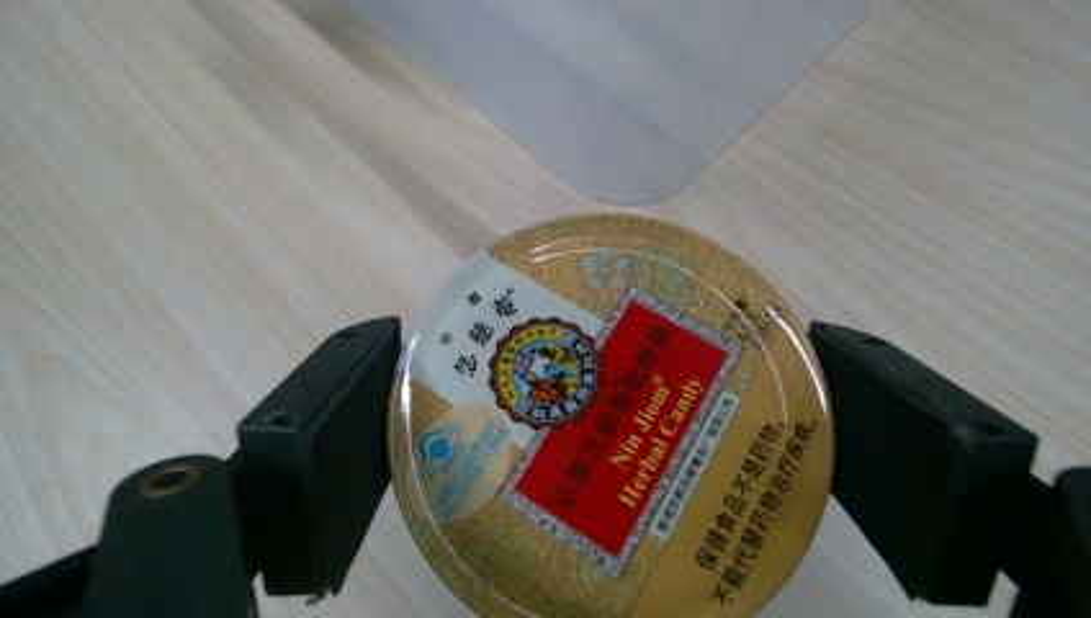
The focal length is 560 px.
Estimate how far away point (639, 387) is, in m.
0.08
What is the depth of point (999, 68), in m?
0.23
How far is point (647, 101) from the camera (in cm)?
21.6
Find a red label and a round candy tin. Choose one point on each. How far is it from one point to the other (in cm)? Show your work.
Red label: at (593, 475), depth: about 7.9 cm
Round candy tin: at (611, 428), depth: about 8.0 cm
Difference in the image plane: about 0.7 cm
Depth difference = 8.0 - 7.9 = 0.1 cm
Total distance = sqrt(difference in the image plane^2 + depth difference^2) = sqrt(0.7^2 + 0.1^2) = 0.7 cm
